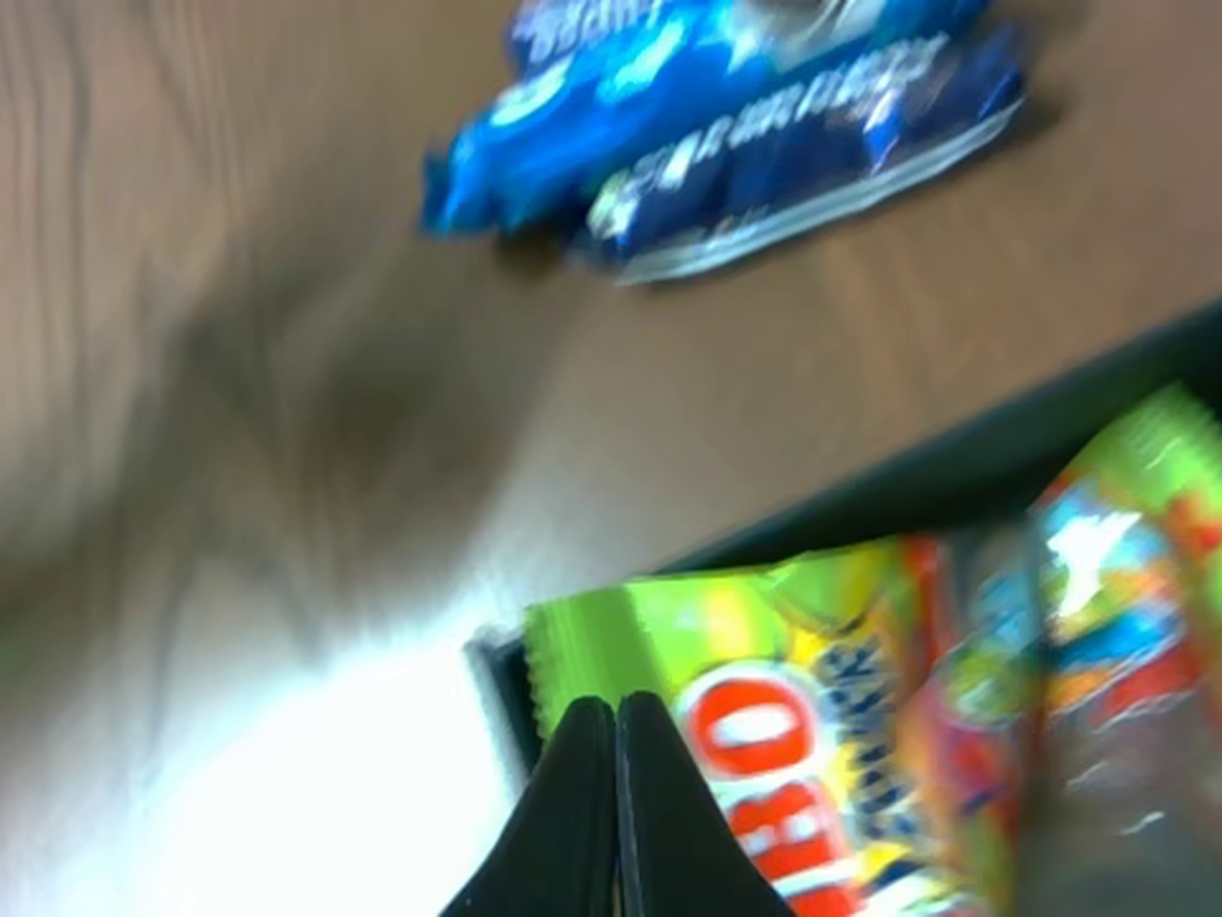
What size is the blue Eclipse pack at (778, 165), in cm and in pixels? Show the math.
Real size ≈ 13.3 cm
Edges: (591, 251), (1017, 58)
Size in the image = √((1017 − 591)² + (251 − 58)²) = 468 px
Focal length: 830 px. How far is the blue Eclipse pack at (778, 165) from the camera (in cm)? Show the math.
Depth = focal length × real size ÷ size in the image = 830 × 13.3 ÷ 468 = 23.6 cm
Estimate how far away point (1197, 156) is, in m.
0.23
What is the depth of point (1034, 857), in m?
0.18
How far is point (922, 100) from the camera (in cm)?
23.4
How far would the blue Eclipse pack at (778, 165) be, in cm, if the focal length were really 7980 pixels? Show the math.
Depth = focal length × real size ÷ size in the image = 7980 × 13.3 ÷ 468 = 226.8 cm
